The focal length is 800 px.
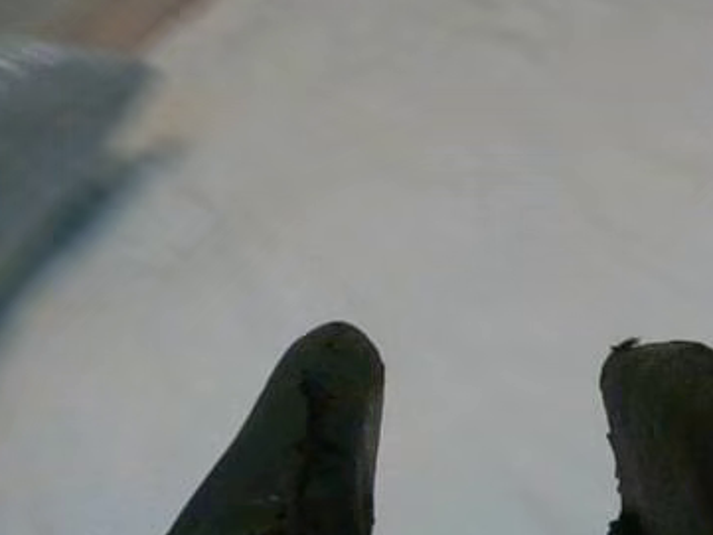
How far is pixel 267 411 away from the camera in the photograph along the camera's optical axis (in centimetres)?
8.3

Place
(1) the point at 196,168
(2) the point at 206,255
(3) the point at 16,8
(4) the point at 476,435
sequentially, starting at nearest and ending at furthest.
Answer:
(4) the point at 476,435
(2) the point at 206,255
(1) the point at 196,168
(3) the point at 16,8

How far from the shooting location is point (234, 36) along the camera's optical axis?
93.6cm

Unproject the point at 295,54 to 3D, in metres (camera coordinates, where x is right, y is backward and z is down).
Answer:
(-0.062, -0.848, -0.216)

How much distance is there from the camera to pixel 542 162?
0.536 meters

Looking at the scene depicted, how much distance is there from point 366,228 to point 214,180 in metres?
0.171

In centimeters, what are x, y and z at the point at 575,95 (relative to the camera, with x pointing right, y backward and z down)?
(16.4, -60.3, -12.8)

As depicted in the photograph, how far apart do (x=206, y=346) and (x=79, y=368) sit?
0.076 meters

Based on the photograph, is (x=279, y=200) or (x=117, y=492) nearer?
(x=117, y=492)

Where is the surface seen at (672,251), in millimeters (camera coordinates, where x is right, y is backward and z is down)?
(168, -422, -8)

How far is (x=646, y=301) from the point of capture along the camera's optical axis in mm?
396

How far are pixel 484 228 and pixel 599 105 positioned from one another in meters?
0.159

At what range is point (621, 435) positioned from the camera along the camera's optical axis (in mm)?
91

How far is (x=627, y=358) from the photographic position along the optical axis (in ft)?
0.316

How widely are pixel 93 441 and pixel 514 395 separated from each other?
21.9 centimetres

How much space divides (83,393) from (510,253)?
251mm

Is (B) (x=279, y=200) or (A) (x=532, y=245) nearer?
(A) (x=532, y=245)

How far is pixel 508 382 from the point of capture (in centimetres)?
38.0

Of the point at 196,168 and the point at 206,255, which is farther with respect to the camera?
the point at 196,168

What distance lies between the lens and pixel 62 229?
0.622m

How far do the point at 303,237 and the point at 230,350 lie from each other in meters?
0.109

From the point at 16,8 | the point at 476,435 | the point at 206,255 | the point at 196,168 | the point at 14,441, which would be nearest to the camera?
the point at 476,435

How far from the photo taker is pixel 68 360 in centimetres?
49.5
